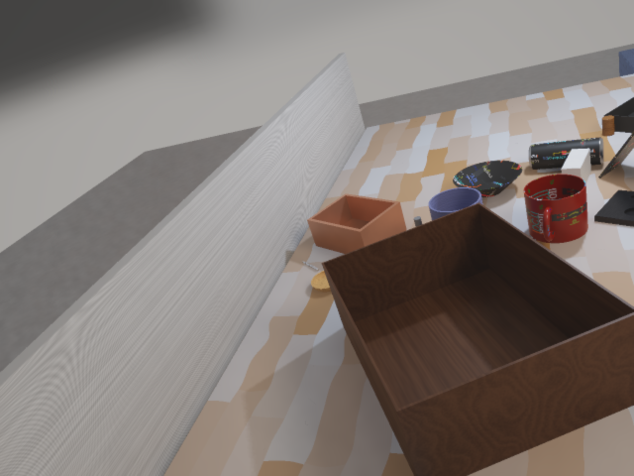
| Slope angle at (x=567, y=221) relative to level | 89° |
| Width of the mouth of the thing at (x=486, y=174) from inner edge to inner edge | 13.2 cm |
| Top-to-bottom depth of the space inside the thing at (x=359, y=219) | 5.6 cm |
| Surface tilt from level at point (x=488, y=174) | 42° |
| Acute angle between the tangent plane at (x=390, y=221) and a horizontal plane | 90° |
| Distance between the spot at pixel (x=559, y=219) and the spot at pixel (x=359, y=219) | 41.5 cm |
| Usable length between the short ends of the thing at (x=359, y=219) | 13.8 cm |
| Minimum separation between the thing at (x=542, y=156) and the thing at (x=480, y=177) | 3.3 cm |
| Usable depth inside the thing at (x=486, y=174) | 3.2 cm |
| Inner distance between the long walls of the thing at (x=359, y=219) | 10.3 cm |
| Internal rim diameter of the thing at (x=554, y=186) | 8.9 cm |
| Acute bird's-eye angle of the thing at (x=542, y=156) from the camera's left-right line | 27° |
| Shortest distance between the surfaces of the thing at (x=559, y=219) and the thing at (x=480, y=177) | 9.9 cm |
